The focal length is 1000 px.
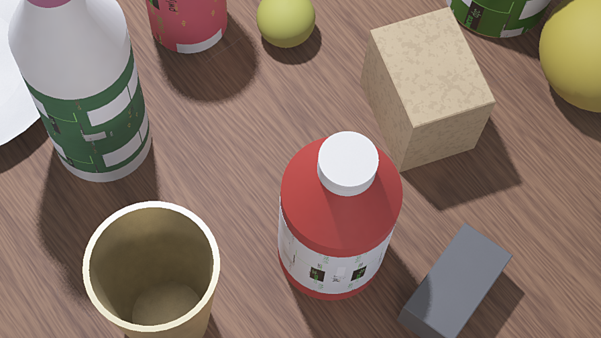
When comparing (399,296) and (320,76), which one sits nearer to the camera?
(399,296)

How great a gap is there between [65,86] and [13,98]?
15.0cm

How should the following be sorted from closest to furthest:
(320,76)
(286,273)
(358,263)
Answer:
(358,263) < (286,273) < (320,76)

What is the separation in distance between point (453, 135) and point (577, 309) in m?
0.132

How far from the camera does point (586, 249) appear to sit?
24.96 inches

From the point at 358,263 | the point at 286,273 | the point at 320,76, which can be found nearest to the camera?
the point at 358,263

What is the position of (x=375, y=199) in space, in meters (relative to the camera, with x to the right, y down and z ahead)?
(0.039, 0.016, 0.515)

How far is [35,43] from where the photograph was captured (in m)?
0.502

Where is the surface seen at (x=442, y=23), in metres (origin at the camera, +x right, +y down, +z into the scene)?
(0.088, -0.090, 0.615)

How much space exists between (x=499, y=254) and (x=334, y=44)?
0.621 ft

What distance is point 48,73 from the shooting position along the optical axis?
51.2 centimetres

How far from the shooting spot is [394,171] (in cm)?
53.8

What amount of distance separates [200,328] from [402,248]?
0.144 meters

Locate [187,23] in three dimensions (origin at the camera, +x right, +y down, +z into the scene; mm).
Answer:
(-72, -93, 639)

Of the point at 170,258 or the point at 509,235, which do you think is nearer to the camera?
the point at 170,258

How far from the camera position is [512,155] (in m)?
0.658

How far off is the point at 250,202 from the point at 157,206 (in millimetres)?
121

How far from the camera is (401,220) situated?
2.089 feet

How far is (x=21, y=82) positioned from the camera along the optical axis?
66.0cm

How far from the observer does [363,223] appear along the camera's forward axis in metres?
0.517

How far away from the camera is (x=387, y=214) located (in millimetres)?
525

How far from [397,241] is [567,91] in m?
0.145
